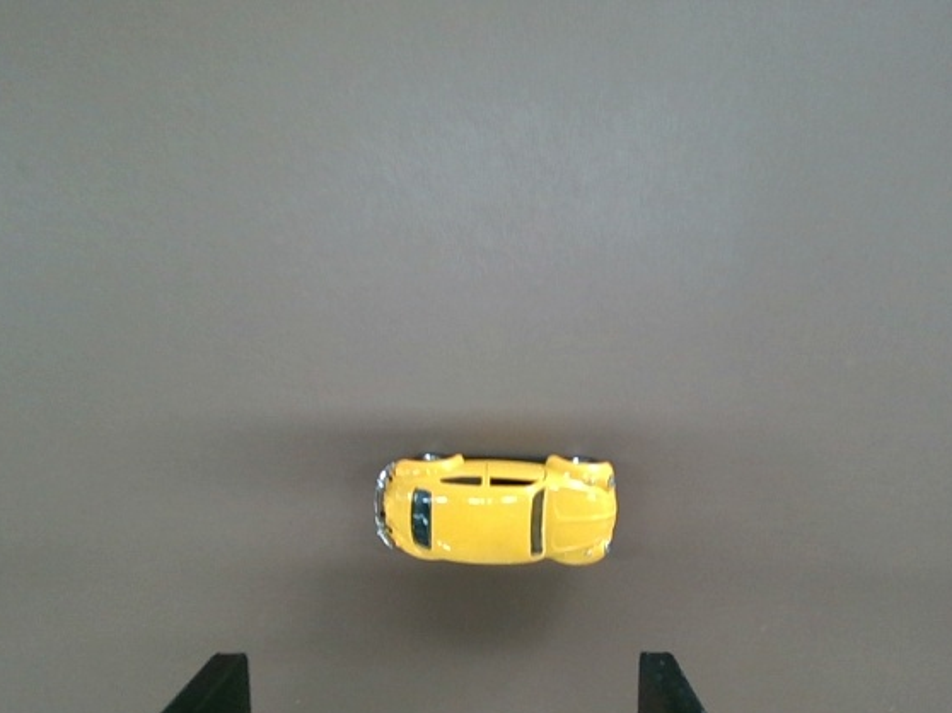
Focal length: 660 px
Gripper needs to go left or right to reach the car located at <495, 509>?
Right

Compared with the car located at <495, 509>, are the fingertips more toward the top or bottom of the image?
Bottom

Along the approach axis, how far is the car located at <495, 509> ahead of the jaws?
Around 4.6 in

